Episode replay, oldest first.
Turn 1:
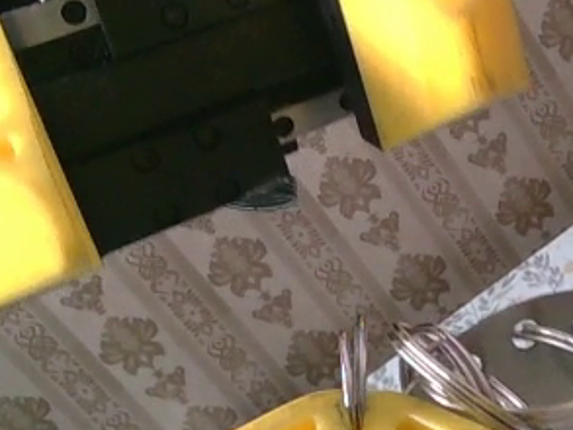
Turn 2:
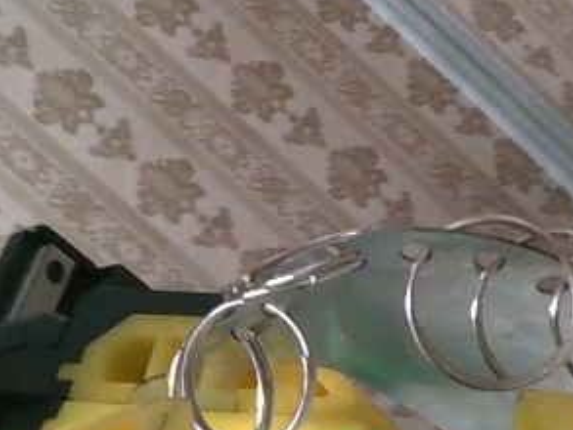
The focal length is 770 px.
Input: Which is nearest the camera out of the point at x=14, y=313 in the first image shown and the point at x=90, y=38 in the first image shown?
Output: the point at x=90, y=38 in the first image shown
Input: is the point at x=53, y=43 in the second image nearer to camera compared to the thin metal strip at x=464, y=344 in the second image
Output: no
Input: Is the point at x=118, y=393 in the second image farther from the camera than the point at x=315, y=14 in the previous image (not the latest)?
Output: no
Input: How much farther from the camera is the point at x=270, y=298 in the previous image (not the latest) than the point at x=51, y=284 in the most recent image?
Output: 630 mm
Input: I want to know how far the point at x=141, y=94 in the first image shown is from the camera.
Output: 183 mm
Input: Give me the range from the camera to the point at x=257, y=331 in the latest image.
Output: 123 mm
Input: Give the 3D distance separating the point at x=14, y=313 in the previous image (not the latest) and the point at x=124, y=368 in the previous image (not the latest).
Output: 125 mm
